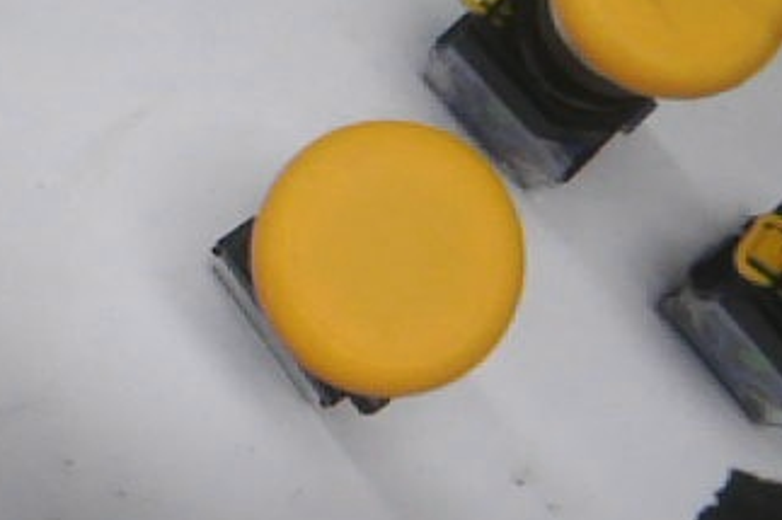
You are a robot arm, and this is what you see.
For the yellow domed button at (386, 247), the width is 3.7cm.
